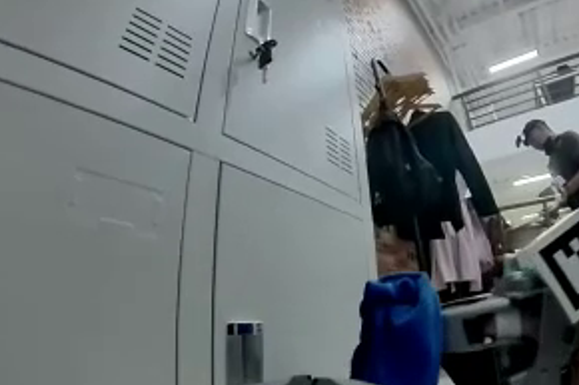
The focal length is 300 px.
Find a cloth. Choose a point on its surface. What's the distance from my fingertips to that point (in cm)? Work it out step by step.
Where the fingertips would meet: at (333, 374), depth ~ 11.0 cm
Cloth: at (396, 338), depth ~ 20.3 cm
Forward = object depth - fingertip depth = 20.3 - 11.0 = 9.3 cm
Right of the fingertips ~ 5.1 cm
Down from the fingertips ~ 1.9 cm
Distance = sqrt(forward**2 + right**2 + down**2) = sqrt(9.3**2 + 5.1**2 + 1.9**2) = 10.8 cm
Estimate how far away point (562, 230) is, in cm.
18.6
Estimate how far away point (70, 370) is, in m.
0.145
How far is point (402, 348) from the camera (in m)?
0.201
